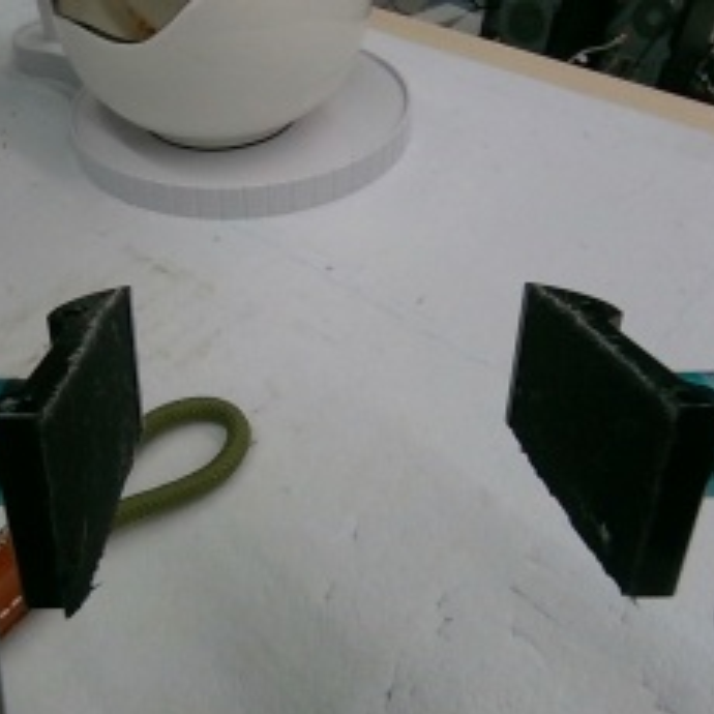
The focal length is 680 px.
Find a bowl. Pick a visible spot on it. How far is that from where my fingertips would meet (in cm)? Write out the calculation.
Where the fingertips would meet: pixel (325, 411), depth ~ 11.2 cm
Bowl: pixel (212, 69), depth ~ 25.1 cm
Forward = object depth - fingertip depth = 25.1 - 11.2 = 13.9 cm
Right of the fingertips ~ -3.1 cm
Down from the fingertips ~ -11.9 cm
Straight-line distance = sqrt(forward**2 + right**2 + down**2) = sqrt(13.9**2 + (-3.1)**2 + (-11.9)**2) = 18.6 cm
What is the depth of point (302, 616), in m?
0.170
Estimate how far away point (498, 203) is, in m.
0.289
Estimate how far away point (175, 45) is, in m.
0.243
